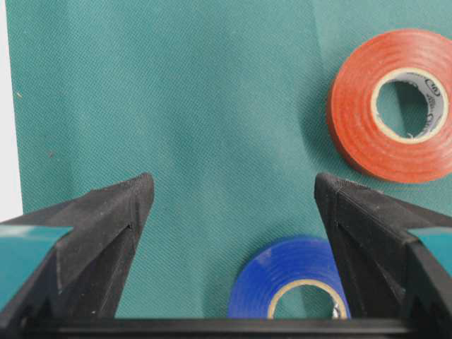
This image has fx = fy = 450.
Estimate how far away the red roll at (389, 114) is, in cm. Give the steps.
Physical size: about 7.2 cm
Endpoints: (389, 32), (389, 180)
Size in the image = 180 - 32 = 148 px
Depth = focal length * physical size / size in the image = 450 * 7.2 / 148 = 21.9 cm
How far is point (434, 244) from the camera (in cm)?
9.1
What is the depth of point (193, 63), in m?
0.238
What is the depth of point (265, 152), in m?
0.235
